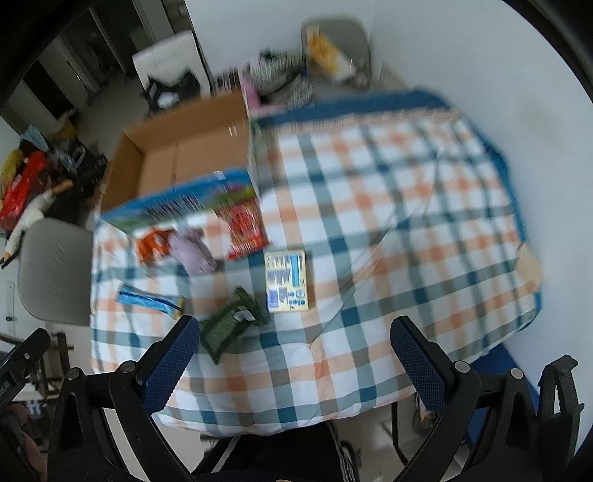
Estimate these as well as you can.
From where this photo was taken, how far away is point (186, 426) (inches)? Looks like 13.4 inches.
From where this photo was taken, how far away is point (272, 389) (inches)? Looks like 14.4 inches.
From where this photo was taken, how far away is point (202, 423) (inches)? Looks like 13.5 inches.
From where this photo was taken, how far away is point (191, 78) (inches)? Looks like 38.3 inches.
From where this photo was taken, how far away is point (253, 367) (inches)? Looks like 15.0 inches.
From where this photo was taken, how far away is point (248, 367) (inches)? Looks like 15.1 inches.
